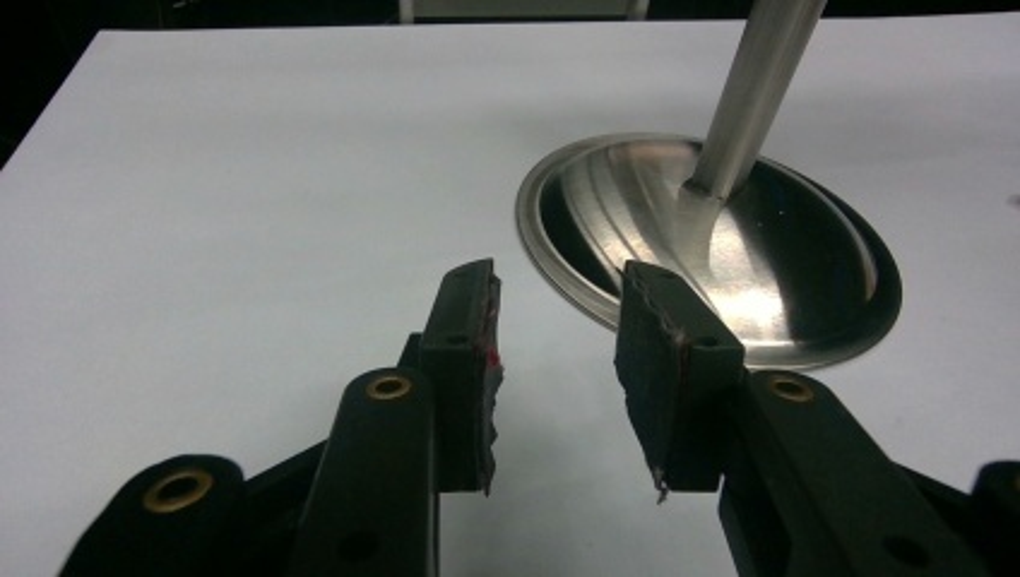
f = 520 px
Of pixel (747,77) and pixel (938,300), pixel (747,77) is higher.
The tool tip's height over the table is 1.5 in.
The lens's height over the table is 4.7 in.
